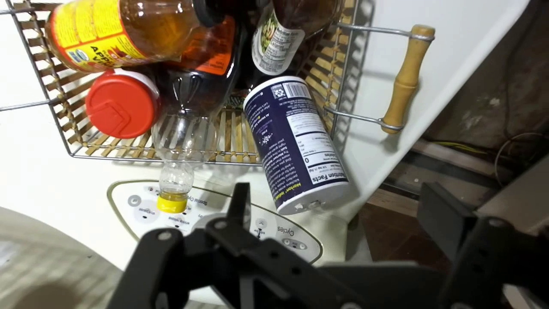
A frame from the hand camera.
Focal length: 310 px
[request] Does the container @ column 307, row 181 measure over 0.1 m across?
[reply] no
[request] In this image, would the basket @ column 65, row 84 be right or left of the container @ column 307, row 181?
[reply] left
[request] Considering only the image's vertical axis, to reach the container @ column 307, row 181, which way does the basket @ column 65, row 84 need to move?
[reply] down
